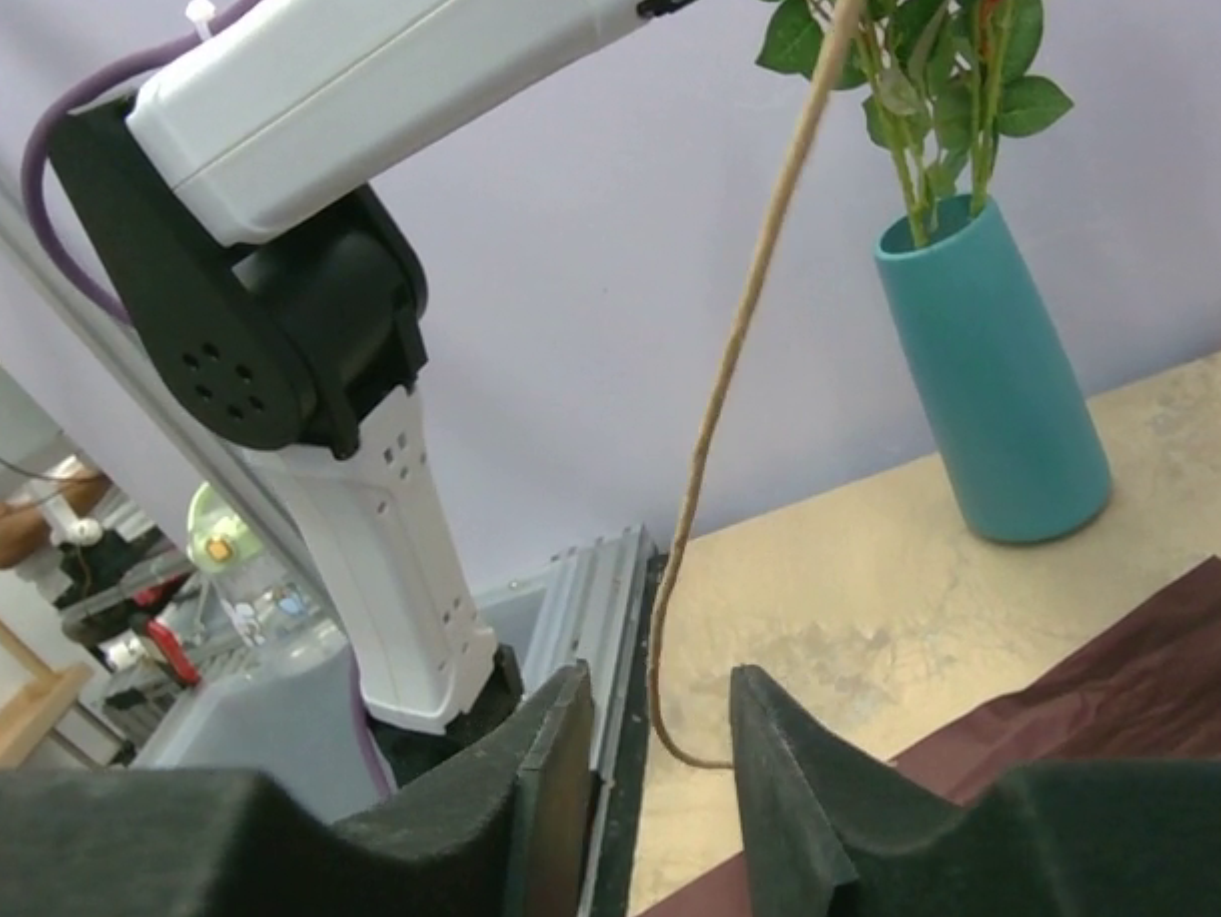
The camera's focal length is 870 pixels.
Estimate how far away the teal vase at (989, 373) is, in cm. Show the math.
Physical size ≈ 8.5 cm
Edges: (922, 398), (1061, 347)
Size in pixels = √((1061 - 922)² + (398 - 347)²) = 148 px
Distance = focal length × physical size / size in pixels = 870 × 8.5 / 148 = 50.0 cm
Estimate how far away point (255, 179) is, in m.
0.273
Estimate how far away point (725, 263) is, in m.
0.664
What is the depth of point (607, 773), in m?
0.582
